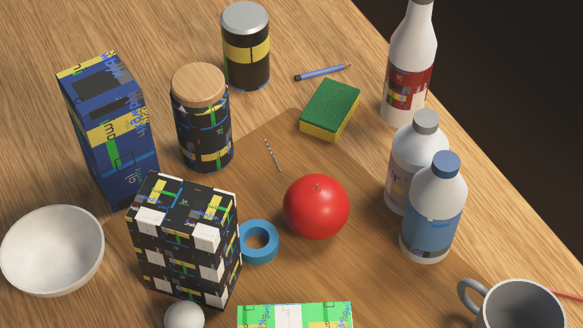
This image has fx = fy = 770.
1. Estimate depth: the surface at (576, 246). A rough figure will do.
55 inches or so.
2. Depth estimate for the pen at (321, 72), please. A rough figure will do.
Its depth is about 44 inches.
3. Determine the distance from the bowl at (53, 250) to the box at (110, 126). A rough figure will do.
The distance is about 8 inches.
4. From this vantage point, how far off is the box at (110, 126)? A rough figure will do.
Looks like 34 inches.
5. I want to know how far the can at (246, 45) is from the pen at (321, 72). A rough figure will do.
Just about 6 inches.
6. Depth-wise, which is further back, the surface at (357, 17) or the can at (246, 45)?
The surface at (357, 17), it's more distant.
